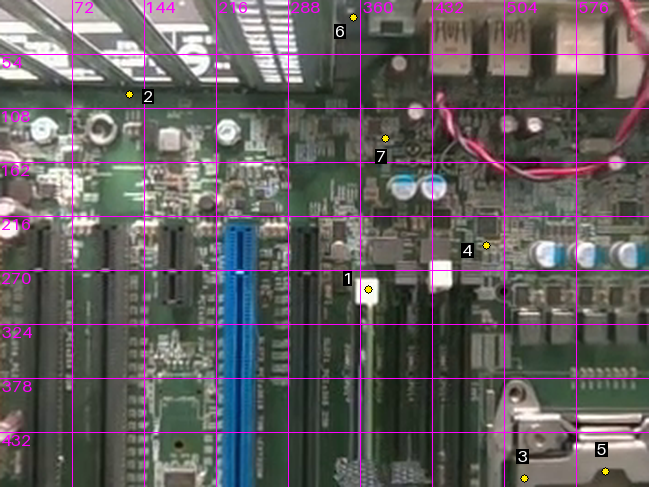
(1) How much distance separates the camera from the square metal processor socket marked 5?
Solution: Close to 23 cm.
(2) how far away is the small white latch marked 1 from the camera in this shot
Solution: Looks like 21 cm.
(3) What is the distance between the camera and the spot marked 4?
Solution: The spot marked 4 sits about 23 cm away.
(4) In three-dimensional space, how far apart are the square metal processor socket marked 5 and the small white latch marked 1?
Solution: They're about 10 cm apart.
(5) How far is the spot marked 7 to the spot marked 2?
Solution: That's roughly 8 cm.
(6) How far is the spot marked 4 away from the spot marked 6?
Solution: ~8 cm
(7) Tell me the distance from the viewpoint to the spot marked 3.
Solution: About 22 cm.
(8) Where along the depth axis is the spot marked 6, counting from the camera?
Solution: Looks like 21 cm.
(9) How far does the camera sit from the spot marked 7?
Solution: Depth: 23 cm.
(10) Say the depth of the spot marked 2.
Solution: 23 cm, roughly.
